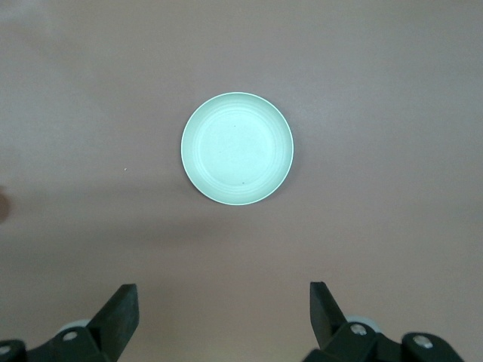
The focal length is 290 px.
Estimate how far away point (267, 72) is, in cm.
58.1
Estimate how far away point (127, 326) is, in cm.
13.6
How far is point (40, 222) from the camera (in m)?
0.626
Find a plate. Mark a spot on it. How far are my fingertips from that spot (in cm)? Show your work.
Where the fingertips would meet: pixel (224, 288), depth ≈ 16.4 cm
Plate: pixel (237, 142), depth ≈ 59.9 cm
Ahead = object depth - fingertip depth = 59.9 - 16.4 = 43.5 cm
Right of the fingertips ≈ -0.2 cm
Down from the fingertips ≈ -14.0 cm
Total distance = √(ahead² + right² + down²) = √(43.5² + (-0.2)² + (-14.0)²) = 45.7 cm
